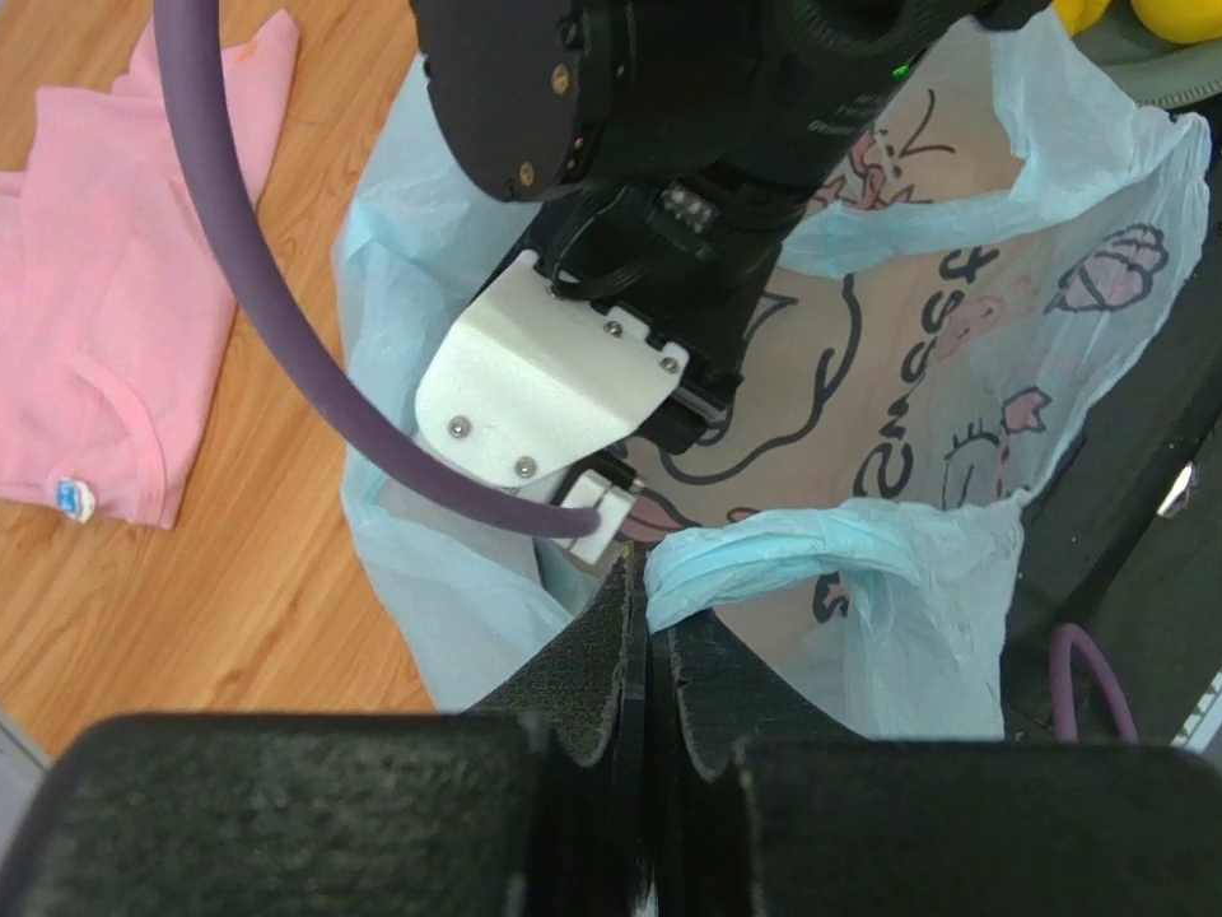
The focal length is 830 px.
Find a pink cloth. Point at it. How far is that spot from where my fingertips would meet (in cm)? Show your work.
Where the fingertips would meet: at (651, 572), depth ≈ 14.9 cm
Pink cloth: at (98, 348), depth ≈ 50.0 cm
Ahead = object depth − fingertip depth = 50.0 − 14.9 = 35.1 cm
Right of the fingertips ≈ -34.0 cm
Down from the fingertips ≈ -9.1 cm
Total distance = √(ahead² + right² + down²) = √(35.1² + (-34.0)² + (-9.1)²) = 49.7 cm
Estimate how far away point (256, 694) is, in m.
0.470
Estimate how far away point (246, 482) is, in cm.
48.9
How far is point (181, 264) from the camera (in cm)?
49.2
